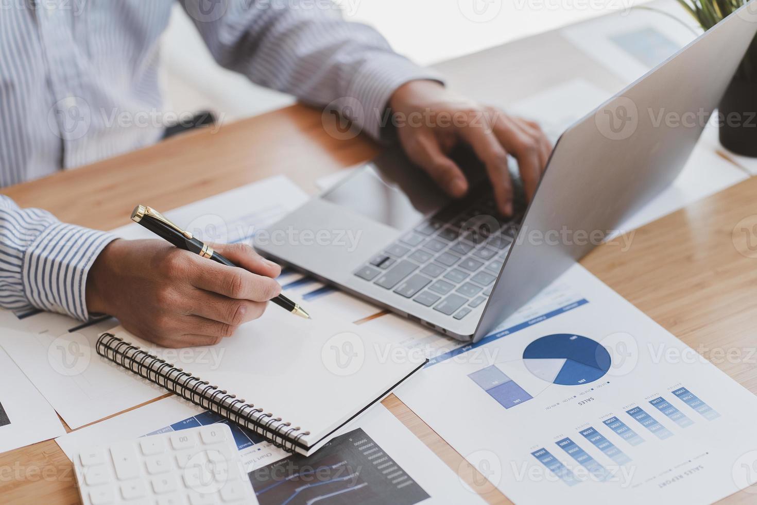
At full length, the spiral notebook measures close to 218 mm.
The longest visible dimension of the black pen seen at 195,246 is 144 mm.
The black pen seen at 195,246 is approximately 10 mm in width.
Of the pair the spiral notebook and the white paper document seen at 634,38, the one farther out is the white paper document.
